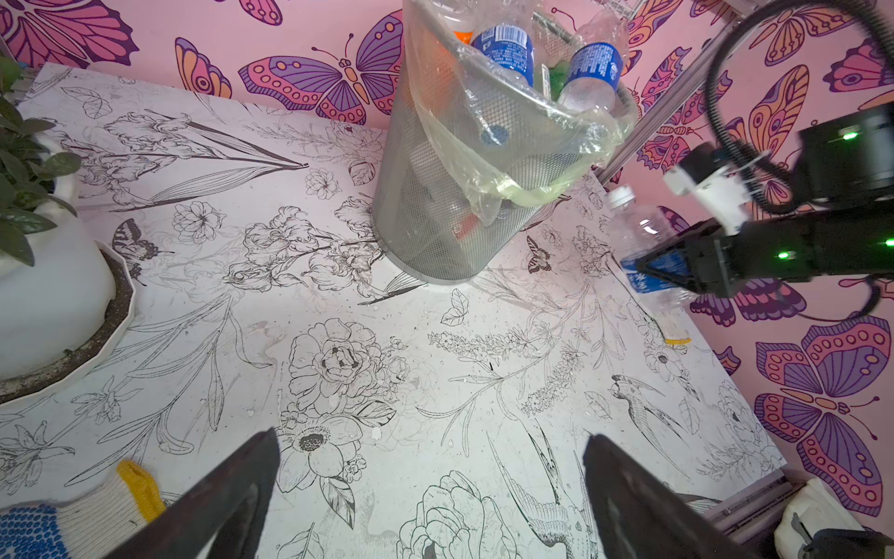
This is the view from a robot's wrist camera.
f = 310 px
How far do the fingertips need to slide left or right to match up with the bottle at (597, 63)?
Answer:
Right 17.1 cm
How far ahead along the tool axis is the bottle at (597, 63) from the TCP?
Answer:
31.7 cm
